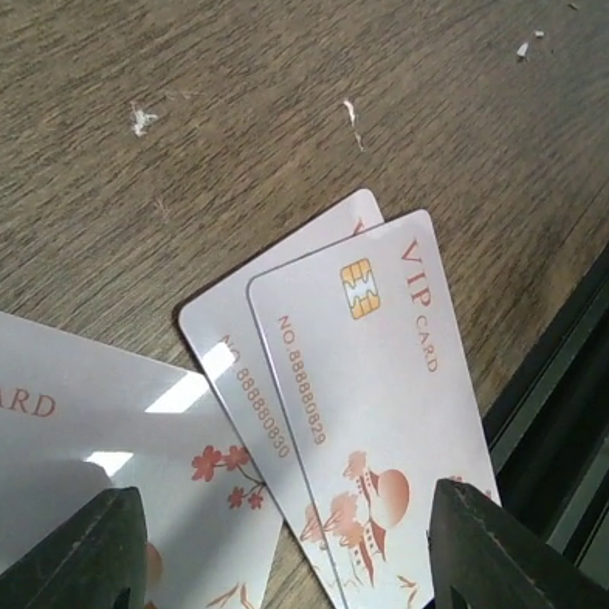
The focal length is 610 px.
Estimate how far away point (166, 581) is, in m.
0.104
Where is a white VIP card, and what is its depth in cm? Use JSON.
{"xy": [357, 319], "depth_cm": 13.0}
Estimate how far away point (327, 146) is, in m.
0.126
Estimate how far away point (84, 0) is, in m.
0.096
